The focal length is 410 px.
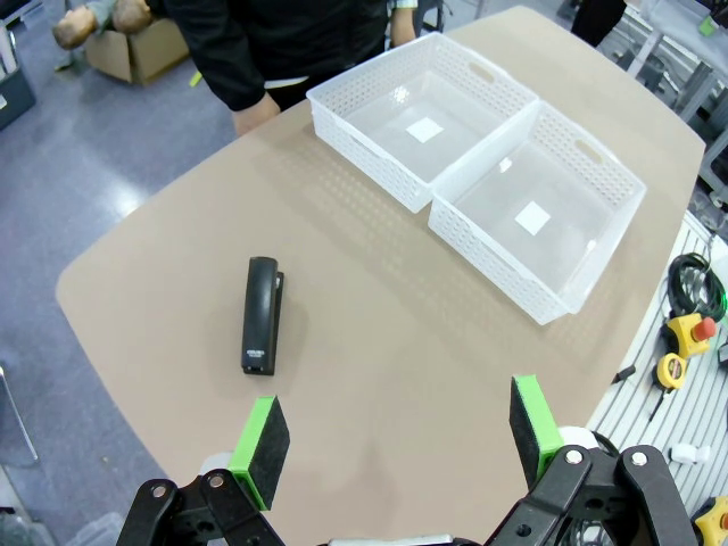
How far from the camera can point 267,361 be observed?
393mm

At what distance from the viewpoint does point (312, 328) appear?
0.447m

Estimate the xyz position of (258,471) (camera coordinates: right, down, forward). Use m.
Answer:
(-0.030, 0.055, 0.106)

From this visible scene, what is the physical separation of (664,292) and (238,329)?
79.3 centimetres

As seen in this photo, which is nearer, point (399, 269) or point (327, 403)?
point (327, 403)

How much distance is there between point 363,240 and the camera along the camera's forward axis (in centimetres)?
50.2

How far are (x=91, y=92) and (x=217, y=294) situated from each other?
2277 millimetres

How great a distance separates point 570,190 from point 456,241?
0.242 metres

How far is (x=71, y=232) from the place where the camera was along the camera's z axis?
1.467m

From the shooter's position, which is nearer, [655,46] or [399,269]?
[399,269]

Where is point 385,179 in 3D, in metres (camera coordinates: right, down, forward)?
(0.025, -0.128, 0.517)

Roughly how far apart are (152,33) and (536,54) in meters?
1.837

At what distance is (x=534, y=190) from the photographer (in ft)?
1.861

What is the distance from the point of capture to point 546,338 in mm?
470

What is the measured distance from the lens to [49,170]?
1.602 meters

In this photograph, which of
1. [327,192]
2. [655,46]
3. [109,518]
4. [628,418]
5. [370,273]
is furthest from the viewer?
[655,46]

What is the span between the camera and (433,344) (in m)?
0.454

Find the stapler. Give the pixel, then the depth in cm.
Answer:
(263,315), 39.8 cm
